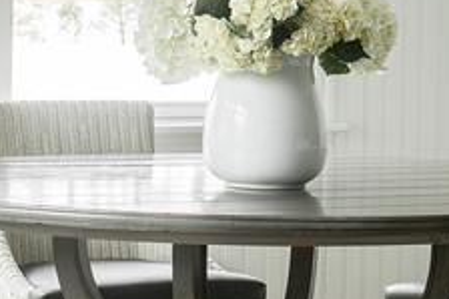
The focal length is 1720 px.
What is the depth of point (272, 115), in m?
3.205
